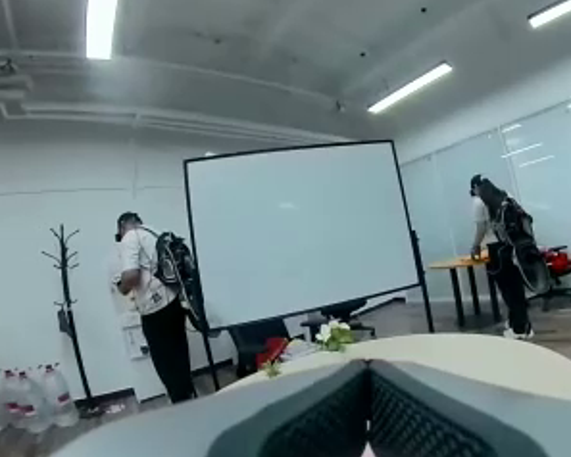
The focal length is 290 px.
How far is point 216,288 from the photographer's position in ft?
4.82

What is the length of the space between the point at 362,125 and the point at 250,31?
8.166 ft

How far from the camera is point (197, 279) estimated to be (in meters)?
1.47

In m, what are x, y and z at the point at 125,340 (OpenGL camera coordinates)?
(-1.582, -1.073, -2.707)

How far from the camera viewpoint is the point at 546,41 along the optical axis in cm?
233.4

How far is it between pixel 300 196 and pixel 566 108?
11.658 ft

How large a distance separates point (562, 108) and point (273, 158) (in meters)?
3.60

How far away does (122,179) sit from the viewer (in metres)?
3.16

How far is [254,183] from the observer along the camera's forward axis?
1.54m

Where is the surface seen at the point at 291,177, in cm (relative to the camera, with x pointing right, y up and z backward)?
(2.6, 27.1, -155.0)

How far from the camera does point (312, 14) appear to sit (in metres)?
2.94

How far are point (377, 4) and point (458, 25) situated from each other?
3.703 ft

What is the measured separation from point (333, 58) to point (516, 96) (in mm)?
2630

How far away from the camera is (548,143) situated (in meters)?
2.54

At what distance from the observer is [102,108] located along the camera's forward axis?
8.900 feet

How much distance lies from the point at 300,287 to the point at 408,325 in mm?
2574

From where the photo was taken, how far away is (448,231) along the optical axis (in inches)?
152.19

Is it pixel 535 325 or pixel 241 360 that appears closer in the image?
pixel 241 360

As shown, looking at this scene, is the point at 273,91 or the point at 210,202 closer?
the point at 210,202

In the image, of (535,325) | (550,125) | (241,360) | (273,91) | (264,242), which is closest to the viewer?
(264,242)

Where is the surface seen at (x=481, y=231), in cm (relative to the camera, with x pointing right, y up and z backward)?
(180.8, -3.8, -230.1)

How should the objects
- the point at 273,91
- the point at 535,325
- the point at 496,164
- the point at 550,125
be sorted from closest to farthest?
the point at 535,325
the point at 550,125
the point at 496,164
the point at 273,91

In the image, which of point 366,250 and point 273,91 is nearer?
point 366,250
